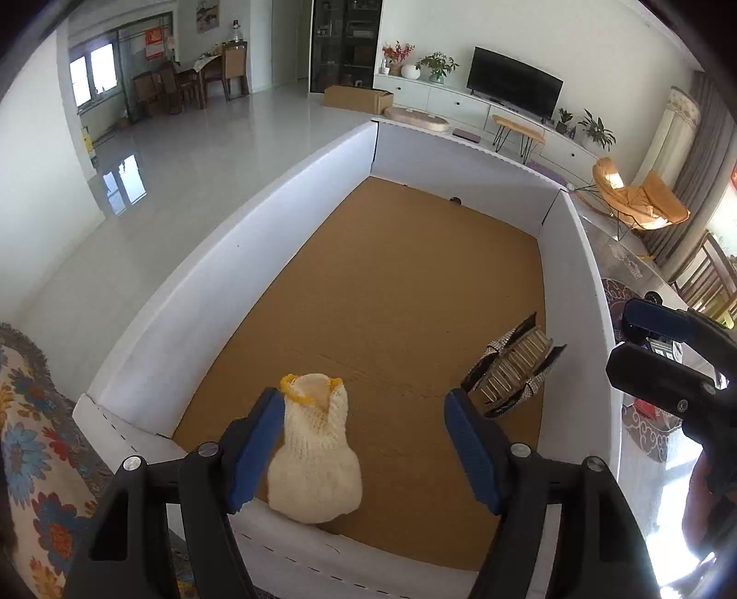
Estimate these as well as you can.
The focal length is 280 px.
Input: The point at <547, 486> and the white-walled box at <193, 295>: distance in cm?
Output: Best guess: 22 centimetres.
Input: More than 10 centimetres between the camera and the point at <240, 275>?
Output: yes
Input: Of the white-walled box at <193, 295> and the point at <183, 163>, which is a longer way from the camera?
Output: That's the point at <183, 163>.
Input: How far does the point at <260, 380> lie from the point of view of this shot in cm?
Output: That's 21 centimetres.
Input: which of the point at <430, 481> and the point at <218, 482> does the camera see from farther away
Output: The point at <430, 481> is farther.
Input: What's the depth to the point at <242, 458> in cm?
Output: 7 centimetres or so.
